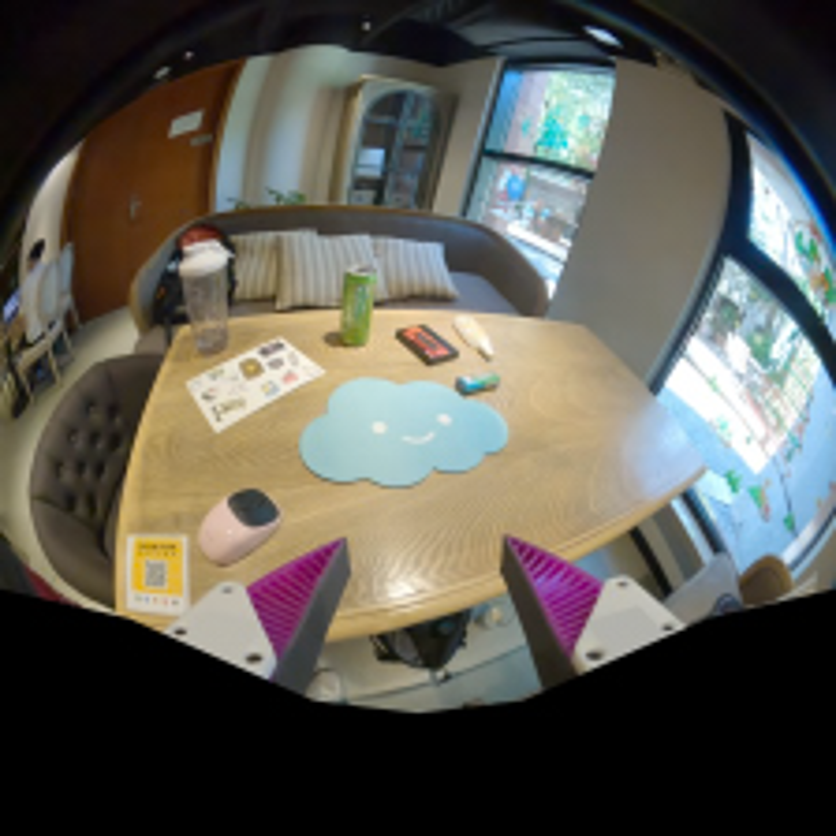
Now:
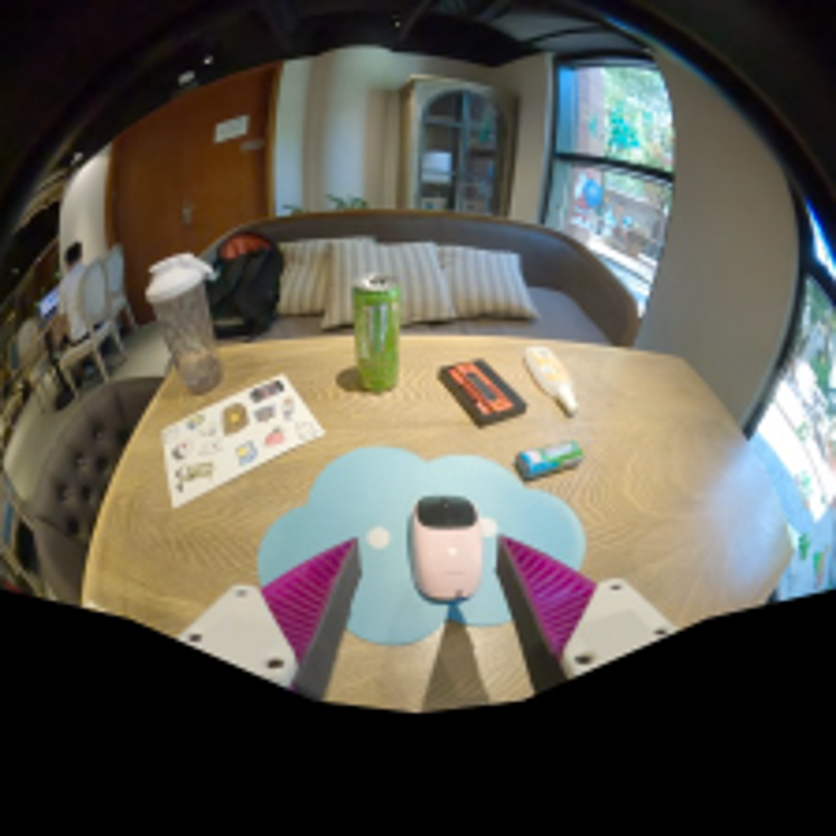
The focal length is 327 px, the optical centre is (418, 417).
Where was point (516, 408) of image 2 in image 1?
[452, 354]
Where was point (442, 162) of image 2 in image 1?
[376, 157]
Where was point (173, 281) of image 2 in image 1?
[207, 261]
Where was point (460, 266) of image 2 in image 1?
[392, 255]
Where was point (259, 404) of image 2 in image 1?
[268, 358]
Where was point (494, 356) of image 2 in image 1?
[432, 322]
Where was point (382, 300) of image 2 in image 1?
[366, 282]
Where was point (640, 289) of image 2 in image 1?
[552, 269]
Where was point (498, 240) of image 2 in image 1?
[424, 232]
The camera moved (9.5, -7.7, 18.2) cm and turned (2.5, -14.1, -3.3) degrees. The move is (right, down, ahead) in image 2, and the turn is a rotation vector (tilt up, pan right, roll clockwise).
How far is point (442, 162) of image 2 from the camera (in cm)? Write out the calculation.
In image 1: (376, 157)
Lens distortion: too large to triangulate
Depth by eye ≈ 189.5 cm
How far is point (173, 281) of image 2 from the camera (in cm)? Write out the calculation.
In image 1: (207, 261)
Lens distortion: too large to triangulate
Depth by eye ≈ 30.1 cm
